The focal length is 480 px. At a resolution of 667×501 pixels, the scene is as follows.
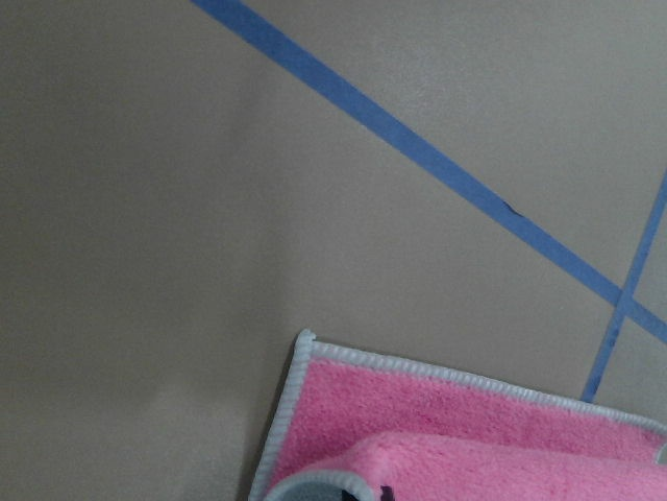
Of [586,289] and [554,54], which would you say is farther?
[586,289]

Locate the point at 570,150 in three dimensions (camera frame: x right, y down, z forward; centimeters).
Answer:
(11.5, -4.9, 23.4)

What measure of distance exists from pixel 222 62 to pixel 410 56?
75mm

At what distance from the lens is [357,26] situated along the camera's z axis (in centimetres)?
18.1

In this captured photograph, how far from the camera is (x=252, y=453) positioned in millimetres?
177

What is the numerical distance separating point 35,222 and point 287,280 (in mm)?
81

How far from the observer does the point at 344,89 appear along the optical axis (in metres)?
0.181

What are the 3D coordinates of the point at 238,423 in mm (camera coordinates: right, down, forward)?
(-34, 61, 174)

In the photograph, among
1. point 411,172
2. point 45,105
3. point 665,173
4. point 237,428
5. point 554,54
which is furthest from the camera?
point 665,173

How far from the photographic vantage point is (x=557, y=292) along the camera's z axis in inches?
9.38

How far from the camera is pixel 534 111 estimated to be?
0.728 ft

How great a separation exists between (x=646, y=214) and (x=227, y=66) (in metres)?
0.234

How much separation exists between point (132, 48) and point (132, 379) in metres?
0.105

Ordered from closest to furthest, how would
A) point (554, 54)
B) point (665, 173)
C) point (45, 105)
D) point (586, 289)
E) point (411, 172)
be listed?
1. point (45, 105)
2. point (411, 172)
3. point (554, 54)
4. point (586, 289)
5. point (665, 173)

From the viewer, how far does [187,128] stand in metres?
0.158

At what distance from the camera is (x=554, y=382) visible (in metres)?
0.243

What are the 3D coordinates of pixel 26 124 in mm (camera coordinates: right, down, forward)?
(-89, -37, 139)

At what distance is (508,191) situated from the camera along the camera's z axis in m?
0.219

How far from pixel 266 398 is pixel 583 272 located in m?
0.171

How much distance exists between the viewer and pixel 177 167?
158mm

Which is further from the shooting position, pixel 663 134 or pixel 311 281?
pixel 663 134

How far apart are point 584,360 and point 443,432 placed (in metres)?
0.094

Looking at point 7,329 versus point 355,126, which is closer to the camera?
point 7,329
